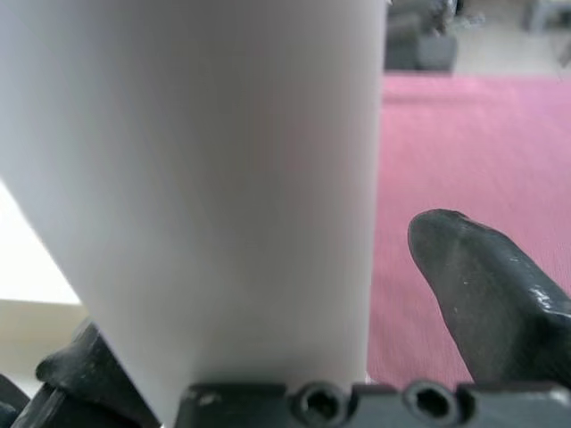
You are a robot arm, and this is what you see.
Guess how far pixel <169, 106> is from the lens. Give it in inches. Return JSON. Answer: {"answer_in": 2.1}
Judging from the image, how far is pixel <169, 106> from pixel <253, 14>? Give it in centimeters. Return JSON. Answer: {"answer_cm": 1.8}
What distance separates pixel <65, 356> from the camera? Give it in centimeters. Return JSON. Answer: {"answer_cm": 6.5}
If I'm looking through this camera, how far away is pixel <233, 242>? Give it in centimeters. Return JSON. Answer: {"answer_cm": 5.5}
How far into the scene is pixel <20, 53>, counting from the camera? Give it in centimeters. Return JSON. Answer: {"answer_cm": 6.0}
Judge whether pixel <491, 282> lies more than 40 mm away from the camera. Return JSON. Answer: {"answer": true}
